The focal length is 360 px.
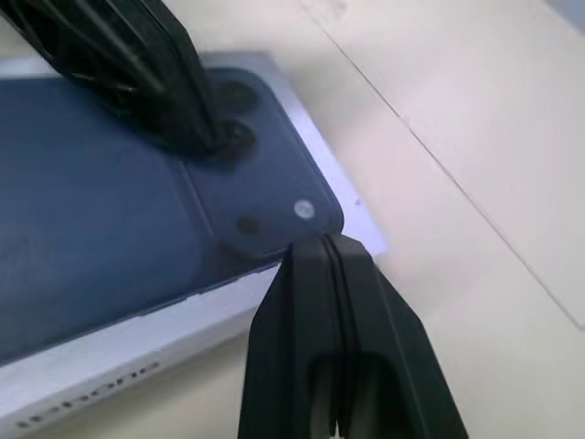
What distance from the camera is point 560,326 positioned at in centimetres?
17.3

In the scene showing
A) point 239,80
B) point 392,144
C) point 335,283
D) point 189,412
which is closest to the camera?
point 335,283

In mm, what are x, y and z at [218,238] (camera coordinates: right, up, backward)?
(-20, -5, -102)

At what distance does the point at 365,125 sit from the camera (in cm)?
20.0

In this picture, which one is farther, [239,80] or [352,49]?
[352,49]

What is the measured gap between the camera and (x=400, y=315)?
0.067 metres

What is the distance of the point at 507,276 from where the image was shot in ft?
0.584

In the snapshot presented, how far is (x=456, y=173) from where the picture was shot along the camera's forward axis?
0.681 ft

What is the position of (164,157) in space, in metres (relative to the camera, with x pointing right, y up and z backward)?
(-0.038, 0.019, -0.112)

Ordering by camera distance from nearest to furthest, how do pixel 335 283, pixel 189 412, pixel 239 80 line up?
pixel 335 283, pixel 189 412, pixel 239 80

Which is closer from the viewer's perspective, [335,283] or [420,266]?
[335,283]

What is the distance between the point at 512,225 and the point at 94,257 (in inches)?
8.13

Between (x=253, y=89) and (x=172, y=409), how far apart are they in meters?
0.109

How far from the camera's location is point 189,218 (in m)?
0.101

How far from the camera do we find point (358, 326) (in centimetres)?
6.1

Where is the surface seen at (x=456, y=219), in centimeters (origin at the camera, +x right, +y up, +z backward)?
(8.7, 0.0, -18.7)

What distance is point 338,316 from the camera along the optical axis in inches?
2.49

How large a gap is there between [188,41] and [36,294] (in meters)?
0.079

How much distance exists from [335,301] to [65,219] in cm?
7.3

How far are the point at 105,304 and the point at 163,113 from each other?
5.5 cm

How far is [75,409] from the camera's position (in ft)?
0.286

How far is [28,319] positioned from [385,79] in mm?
225

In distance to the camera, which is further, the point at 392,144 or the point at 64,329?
the point at 392,144
